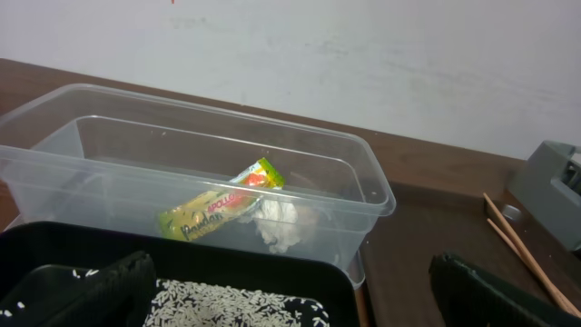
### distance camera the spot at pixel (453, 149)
0.638 m

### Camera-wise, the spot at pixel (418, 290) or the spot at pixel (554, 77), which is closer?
the spot at pixel (418, 290)

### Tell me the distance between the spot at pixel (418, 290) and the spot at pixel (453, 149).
0.436 m

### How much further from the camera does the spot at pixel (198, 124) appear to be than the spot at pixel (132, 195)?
0.100 m

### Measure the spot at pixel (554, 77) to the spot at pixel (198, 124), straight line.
0.682 m

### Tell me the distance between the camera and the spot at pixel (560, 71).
0.571 m

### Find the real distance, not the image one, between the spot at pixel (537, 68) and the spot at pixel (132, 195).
0.723 m

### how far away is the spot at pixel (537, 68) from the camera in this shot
0.569 m

